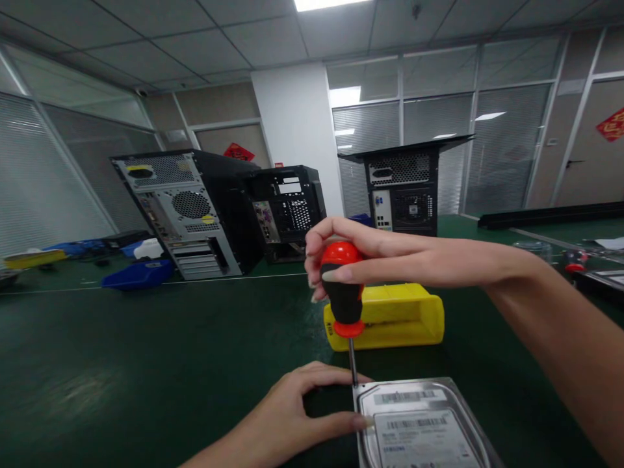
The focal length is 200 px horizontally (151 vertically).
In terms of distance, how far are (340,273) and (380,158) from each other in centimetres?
46.1

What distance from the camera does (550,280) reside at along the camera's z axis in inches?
3.73

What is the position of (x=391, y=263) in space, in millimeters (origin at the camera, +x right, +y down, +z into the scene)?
(42, 21, 104)

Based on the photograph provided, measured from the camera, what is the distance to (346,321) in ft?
0.516

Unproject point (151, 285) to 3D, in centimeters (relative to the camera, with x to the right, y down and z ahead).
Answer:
(-43.5, 18.8, 61.7)

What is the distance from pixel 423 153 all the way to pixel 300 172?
0.291m

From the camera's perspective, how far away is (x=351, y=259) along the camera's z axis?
13.6cm

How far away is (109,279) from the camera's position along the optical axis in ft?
2.094

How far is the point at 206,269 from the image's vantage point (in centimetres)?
60.5

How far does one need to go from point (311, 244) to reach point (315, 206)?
1.428 ft

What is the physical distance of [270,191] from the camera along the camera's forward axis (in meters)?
0.773

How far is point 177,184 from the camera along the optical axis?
1.675ft

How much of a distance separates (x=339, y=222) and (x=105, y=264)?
1254 mm

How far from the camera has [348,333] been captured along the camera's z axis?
0.536 feet

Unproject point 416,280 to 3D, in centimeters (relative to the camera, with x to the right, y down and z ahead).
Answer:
(5.2, 3.1, 9.6)

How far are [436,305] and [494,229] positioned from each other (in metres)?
0.707

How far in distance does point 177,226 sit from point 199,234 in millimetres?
57

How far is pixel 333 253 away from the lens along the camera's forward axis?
14.0cm
